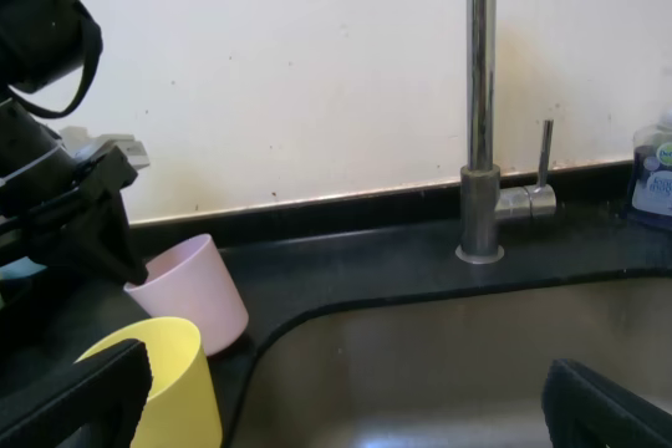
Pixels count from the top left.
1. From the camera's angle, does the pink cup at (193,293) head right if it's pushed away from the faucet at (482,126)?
no
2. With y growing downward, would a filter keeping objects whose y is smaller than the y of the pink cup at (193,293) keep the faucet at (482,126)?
yes
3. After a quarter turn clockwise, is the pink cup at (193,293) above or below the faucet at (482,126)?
above
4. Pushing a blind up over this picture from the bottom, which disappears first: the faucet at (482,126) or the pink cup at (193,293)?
the pink cup
